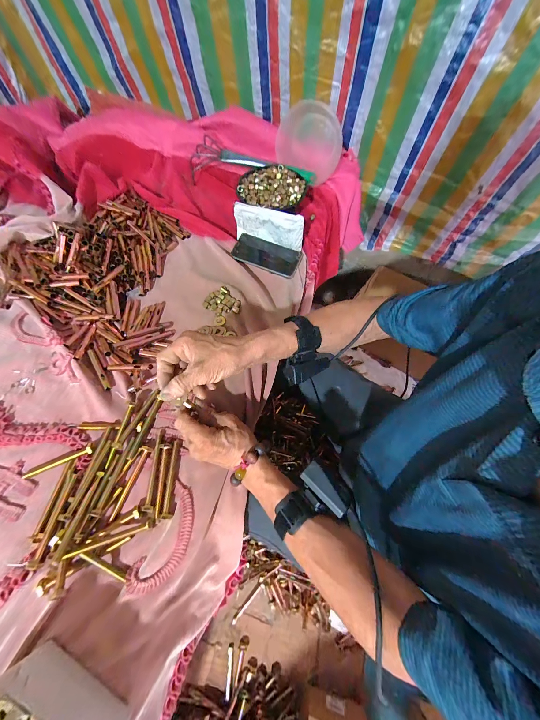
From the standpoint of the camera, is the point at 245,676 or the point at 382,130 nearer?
the point at 245,676

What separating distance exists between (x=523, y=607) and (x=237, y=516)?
33.0cm

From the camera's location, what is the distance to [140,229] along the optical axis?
600 mm

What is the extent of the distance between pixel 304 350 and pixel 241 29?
73.7 cm

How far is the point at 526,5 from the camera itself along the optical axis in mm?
451

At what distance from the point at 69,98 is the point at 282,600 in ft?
5.399

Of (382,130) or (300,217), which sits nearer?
(300,217)

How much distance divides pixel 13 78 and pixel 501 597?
140.4cm

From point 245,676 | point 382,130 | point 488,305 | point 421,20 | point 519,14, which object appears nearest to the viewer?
point 488,305

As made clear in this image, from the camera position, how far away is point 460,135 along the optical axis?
627 millimetres

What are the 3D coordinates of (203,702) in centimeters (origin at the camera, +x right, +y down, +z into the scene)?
(-15.6, 80.0, 57.8)

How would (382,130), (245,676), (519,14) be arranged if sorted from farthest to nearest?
(382,130) > (245,676) > (519,14)

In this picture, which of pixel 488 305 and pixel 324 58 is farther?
pixel 324 58

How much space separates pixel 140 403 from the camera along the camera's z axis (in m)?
0.421

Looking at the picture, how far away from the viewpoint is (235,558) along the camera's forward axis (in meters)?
0.391

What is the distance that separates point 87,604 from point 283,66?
3.504 feet

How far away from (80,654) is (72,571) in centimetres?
8.2

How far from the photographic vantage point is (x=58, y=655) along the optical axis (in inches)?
10.90

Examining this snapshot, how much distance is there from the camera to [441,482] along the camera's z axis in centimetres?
23.7

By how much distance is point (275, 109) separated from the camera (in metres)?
0.707

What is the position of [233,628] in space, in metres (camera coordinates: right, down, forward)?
(-0.096, 0.703, 0.647)

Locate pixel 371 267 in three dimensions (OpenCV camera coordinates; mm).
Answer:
(468, -425, 1138)

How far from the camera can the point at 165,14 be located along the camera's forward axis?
55.3cm
